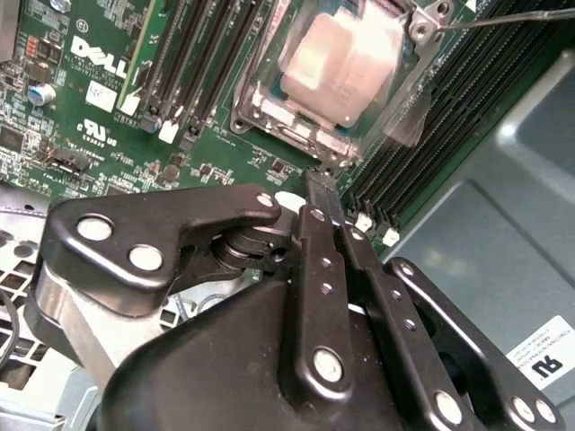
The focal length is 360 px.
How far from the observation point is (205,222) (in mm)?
92

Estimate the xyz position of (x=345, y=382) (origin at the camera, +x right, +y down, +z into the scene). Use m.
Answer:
(0.010, 0.030, 0.062)

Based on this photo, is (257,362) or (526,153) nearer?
(257,362)

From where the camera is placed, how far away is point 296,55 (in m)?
0.16

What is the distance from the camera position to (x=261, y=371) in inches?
2.50

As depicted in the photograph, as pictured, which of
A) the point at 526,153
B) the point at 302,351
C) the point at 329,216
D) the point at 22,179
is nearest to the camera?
the point at 302,351

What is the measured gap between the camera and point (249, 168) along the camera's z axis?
0.20 metres

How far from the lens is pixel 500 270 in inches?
6.04

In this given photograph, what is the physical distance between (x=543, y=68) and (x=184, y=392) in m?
0.21

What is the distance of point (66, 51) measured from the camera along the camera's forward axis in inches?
6.50

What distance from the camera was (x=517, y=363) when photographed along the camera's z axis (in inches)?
5.15

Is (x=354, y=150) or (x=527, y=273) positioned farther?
(x=354, y=150)

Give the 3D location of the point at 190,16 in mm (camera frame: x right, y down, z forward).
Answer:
(-43, -87, 155)

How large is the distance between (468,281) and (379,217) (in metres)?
0.06

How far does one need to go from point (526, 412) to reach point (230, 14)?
173mm

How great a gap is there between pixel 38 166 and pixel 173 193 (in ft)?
0.49

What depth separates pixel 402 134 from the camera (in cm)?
18.9

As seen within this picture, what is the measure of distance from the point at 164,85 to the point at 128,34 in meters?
0.03

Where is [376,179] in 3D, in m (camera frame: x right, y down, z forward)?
(0.051, -0.020, 0.203)

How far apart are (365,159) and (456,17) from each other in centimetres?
7.8

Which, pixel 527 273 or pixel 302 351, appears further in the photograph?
pixel 527 273

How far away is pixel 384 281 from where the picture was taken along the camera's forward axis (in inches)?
3.96

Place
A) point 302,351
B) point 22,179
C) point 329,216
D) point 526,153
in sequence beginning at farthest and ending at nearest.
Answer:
point 22,179, point 526,153, point 329,216, point 302,351
